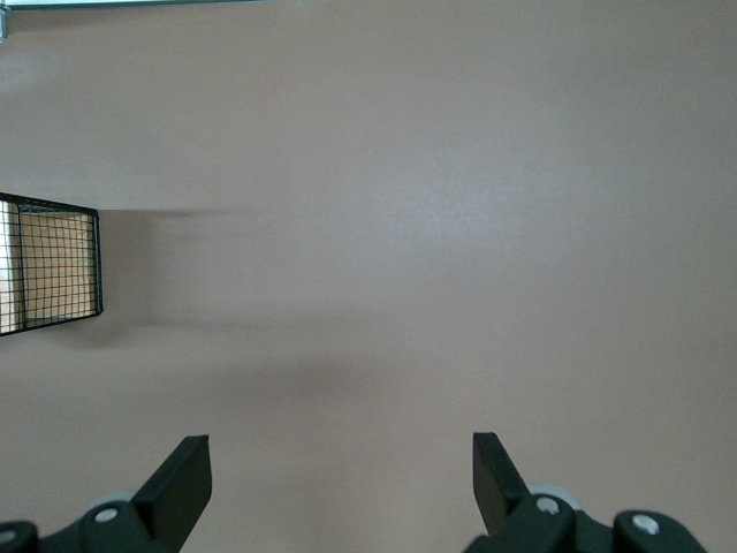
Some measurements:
| pixel (356, 175) z distance from camera | 645 millimeters |
| distance pixel (605, 386) to pixel (609, 171) | 315 millimeters |
| pixel (289, 389) z-depth | 668 millimeters |
| 3D distance between pixel (356, 175) and pixel (617, 501) | 626 millimeters |
| depth reading for pixel (609, 171) | 636 millimeters |
| pixel (617, 501) depth | 667 millimeters |
| pixel (203, 165) to pixel (494, 126) dist | 426 millimeters |
| pixel (494, 126) depth | 636 millimeters |
